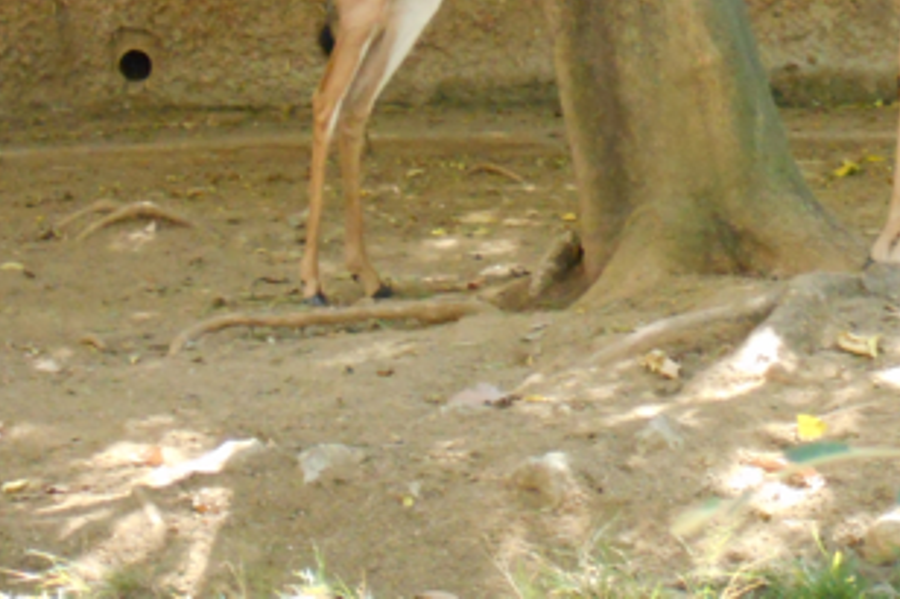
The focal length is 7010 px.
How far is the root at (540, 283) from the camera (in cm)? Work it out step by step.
Edges: (490, 304), (580, 236)
Real span ~ 20.2 cm
Span in the image = sqrt((580 - 490)**2 + (304 - 236)**2) = 113 px
Distance from the camera = focal length * real span / span in the image = 7010 * 20.2 / 113 = 1253.1 cm
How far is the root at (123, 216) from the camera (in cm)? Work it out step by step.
Edges: (42, 234), (187, 219)
Real span ~ 29.2 cm
Span in the image = sqrt((187 - 42)**2 + (234 - 219)**2) = 146 px
Distance from the camera = focal length * real span / span in the image = 7010 * 29.2 / 146 = 1402.0 cm
